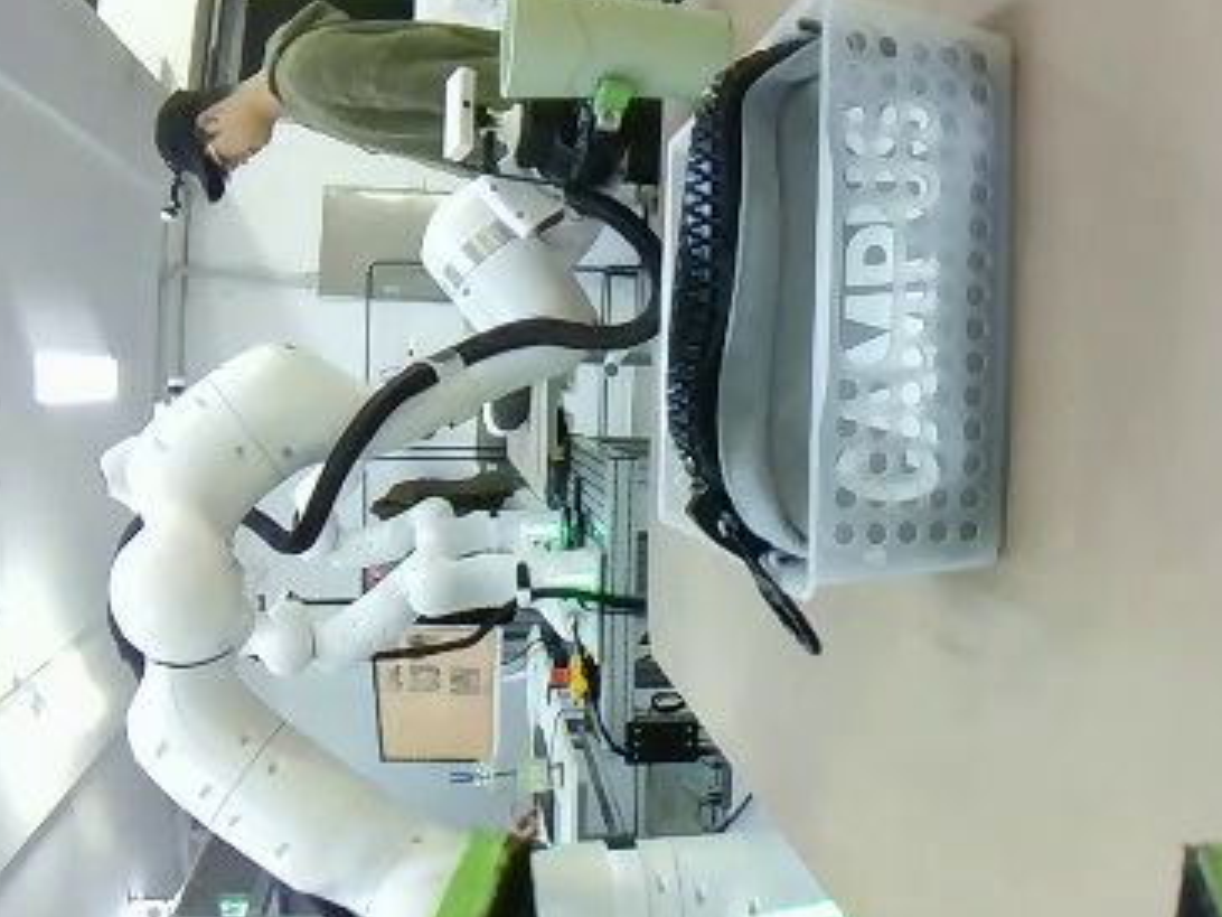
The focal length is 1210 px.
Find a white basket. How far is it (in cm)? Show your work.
Pixel: (887, 401)
Endpoints: (863, 577), (873, 6)
Size in pixels = sqrt((873 - 863)^2 + (577 - 6)^2) = 571 px
True size: about 19.9 cm
Depth = focal length * true size / size in pixels = 1210 * 19.9 / 571 = 42.2 cm
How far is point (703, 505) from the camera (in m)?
0.442
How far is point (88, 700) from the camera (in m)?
3.658
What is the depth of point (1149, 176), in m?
0.338
